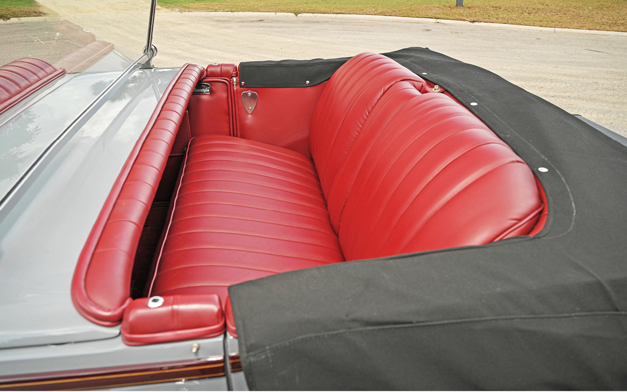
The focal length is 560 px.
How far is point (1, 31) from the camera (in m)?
2.38
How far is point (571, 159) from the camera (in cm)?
204.7
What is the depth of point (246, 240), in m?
2.73
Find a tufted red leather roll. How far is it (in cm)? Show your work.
Position in the image: (128, 210)
Edges: (87, 316), (188, 64)
Size in the image = sqrt((188 - 87)^2 + (316 - 64)^2) = 271 px
Physical size: about 95.0 cm
Depth = focal length * physical size / size in the image = 560 * 95.0 / 271 = 196.3 cm
